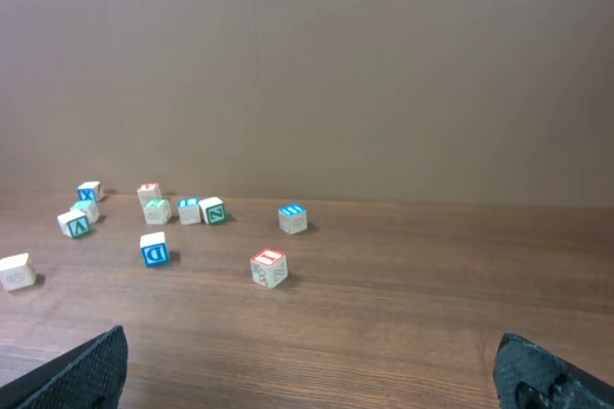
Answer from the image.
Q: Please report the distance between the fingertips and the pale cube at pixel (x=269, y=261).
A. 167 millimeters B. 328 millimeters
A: B
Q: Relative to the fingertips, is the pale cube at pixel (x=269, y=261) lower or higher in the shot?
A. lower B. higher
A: B
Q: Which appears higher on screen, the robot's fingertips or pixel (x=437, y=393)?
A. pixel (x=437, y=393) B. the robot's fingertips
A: B
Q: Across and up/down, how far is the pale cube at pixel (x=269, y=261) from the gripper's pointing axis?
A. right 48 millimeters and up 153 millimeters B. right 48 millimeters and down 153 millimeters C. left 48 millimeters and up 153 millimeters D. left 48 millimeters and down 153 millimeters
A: D
